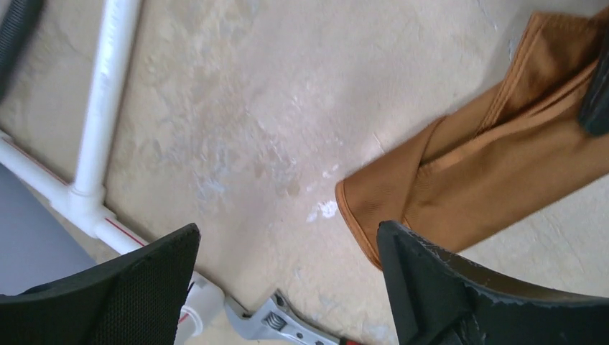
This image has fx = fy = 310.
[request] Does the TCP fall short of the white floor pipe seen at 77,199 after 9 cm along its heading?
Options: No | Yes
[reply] Yes
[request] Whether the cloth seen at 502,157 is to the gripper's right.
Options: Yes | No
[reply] Yes
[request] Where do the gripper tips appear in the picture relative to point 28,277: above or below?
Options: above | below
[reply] above
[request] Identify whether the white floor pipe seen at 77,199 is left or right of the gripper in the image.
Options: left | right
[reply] left
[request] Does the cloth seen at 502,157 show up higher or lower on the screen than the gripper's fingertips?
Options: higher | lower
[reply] higher
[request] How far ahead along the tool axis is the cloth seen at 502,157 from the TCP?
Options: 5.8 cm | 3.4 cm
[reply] 5.8 cm
